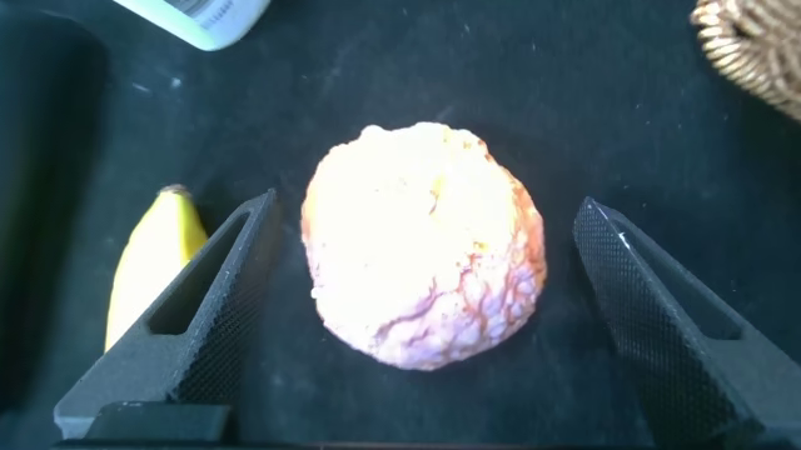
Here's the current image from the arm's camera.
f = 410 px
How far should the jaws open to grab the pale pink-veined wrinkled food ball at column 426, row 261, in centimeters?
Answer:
Around 6.7 centimeters, I'd say.
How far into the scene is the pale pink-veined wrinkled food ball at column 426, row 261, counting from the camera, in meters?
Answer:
About 0.096 meters from the camera.
